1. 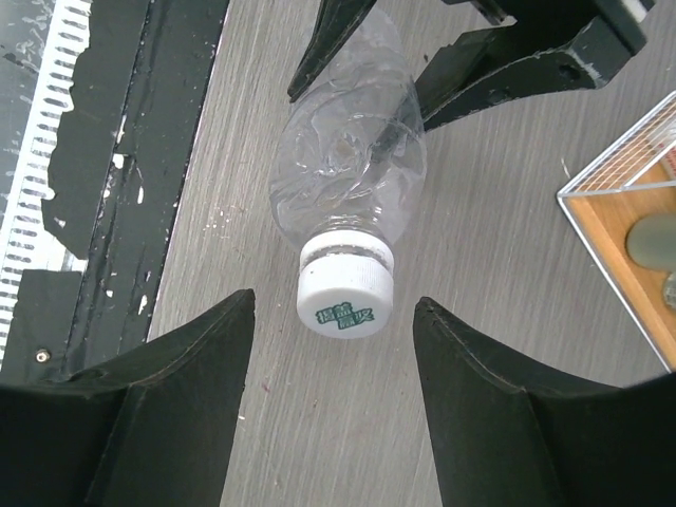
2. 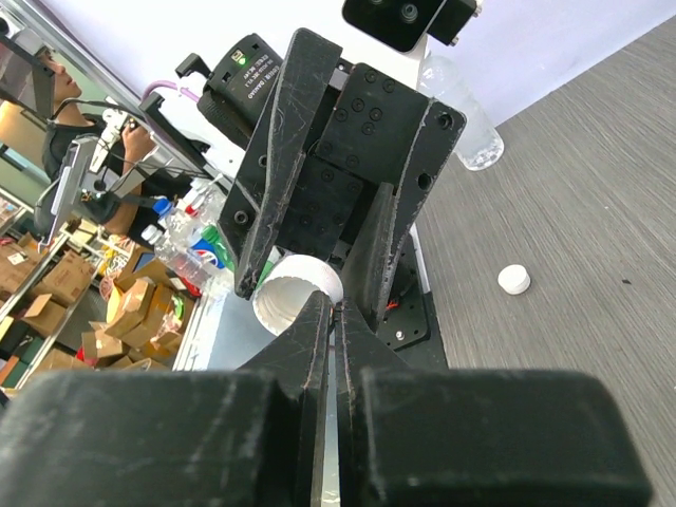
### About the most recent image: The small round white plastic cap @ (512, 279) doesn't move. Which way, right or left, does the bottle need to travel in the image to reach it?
right

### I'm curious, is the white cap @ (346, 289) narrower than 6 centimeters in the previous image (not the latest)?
yes

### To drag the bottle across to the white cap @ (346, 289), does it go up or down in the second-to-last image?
down

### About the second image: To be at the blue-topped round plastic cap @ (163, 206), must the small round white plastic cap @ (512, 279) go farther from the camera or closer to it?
farther

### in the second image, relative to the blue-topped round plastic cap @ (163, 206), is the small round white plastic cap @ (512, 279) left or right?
right

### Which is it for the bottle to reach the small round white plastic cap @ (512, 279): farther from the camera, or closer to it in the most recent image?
closer

